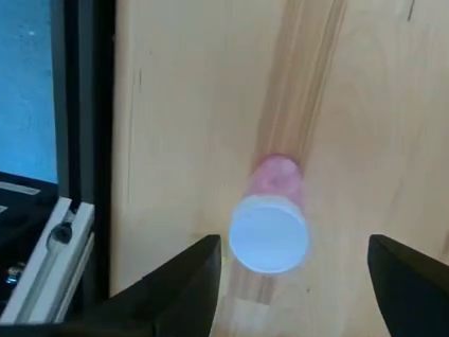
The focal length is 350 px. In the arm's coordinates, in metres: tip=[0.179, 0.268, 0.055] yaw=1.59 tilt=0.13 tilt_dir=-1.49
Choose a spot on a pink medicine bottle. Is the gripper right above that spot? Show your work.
Pink medicine bottle: pixel (270, 229)
Spot straight below the gripper: (304, 247)
Error right in the picture: about -0.010 m
Error up in the picture: about 0.008 m
Picture right, in the arm's axes = (cos(yaw), sin(yaw)) = (cos(1.59), sin(1.59)) = (-0.019, 1.000)
Picture up, in the arm's axes = (-sin(yaw), cos(yaw)) = (-1.000, -0.019)
Move = error right * picture right + error up * picture up = -0.010 * (-0.019, 1.000) + 0.008 * (-1.000, -0.019) = (-0.008, -0.010) m
Target = tip + move = (0.179, 0.268) + (-0.008, -0.010) = (0.171, 0.258) m
Length of the move = sqrt((-0.008)^2 + (-0.010)^2) = 0.013 m
Lined up (within 0.02 m)? 0.013 < 0.02, so yes
